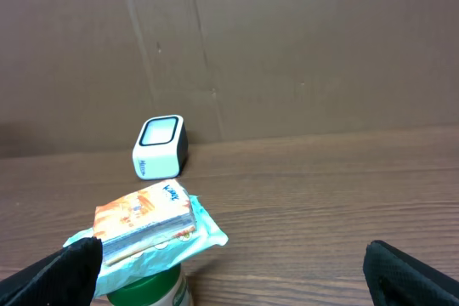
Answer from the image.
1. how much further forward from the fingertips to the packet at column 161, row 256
Roughly 8.6 cm
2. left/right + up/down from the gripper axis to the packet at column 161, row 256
5.6 cm to the left, 8.9 cm down
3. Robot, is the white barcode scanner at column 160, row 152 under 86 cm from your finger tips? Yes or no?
Yes
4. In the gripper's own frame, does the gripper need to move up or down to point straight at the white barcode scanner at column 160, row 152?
Down
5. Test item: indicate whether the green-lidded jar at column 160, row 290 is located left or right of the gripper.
Left
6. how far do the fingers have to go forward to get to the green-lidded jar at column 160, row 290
Roughly 8.2 cm
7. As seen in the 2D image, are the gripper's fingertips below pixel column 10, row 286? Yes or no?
No
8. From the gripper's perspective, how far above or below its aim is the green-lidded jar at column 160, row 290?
12.1 cm down
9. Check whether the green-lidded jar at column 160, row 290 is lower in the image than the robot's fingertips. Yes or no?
Yes
